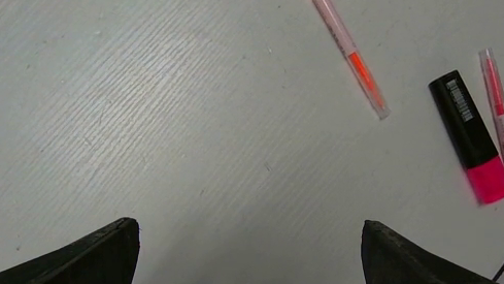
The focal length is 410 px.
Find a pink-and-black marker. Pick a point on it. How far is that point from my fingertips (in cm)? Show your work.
Where the fingertips would meet: pixel (247, 229), depth ≈ 14.9 cm
Pink-and-black marker: pixel (471, 137), depth ≈ 30.4 cm
Forward = object depth - fingertip depth = 30.4 - 14.9 = 15.5 cm
Right of the fingertips ≈ 16.4 cm
Down from the fingertips ≈ -5.1 cm
Distance = √(forward² + right² + down²) = √(15.5² + 16.4² + (-5.1)²) = 23.1 cm
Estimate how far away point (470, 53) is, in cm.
31.6
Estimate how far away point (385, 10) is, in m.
0.301
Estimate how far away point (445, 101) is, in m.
0.304
